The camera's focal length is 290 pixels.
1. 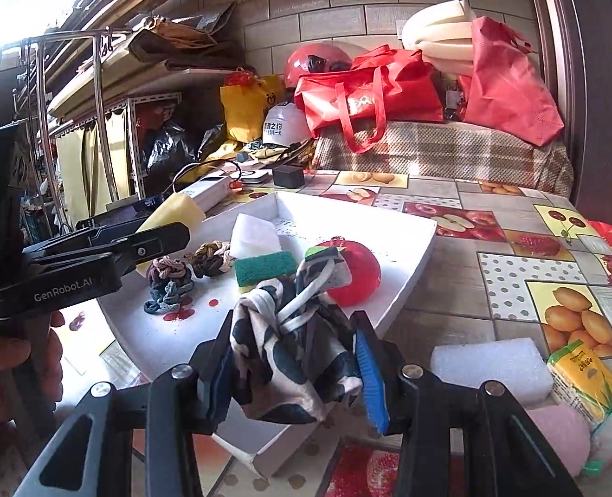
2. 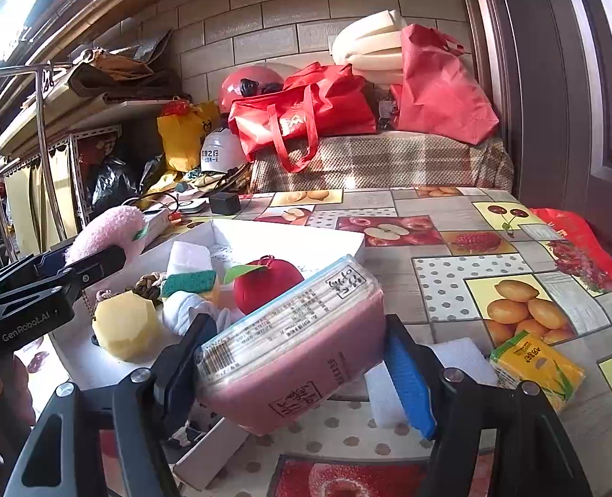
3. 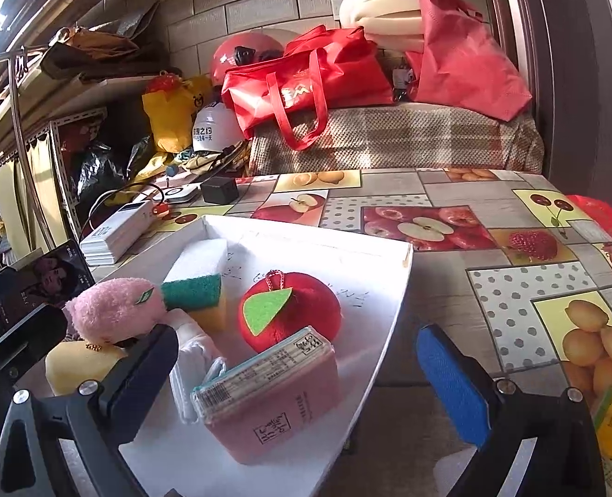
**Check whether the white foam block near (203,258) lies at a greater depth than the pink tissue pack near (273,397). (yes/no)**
Yes.

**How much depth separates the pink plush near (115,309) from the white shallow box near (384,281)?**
Around 0.087 m.

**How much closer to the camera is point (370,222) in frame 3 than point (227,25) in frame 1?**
0.636 m.

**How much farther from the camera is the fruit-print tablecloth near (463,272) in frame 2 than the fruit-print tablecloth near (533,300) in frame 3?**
0.106 m.

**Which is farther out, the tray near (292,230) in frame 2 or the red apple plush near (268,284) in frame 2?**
The tray.

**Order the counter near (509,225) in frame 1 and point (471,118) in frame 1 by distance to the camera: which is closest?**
The counter near (509,225) in frame 1.

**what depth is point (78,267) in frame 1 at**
Around 0.101 m.

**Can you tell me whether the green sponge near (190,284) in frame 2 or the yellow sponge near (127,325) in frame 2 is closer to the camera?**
The yellow sponge.

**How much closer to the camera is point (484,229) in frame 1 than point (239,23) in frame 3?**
0.421 m.

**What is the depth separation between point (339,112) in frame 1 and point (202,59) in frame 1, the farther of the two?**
Around 0.124 m.

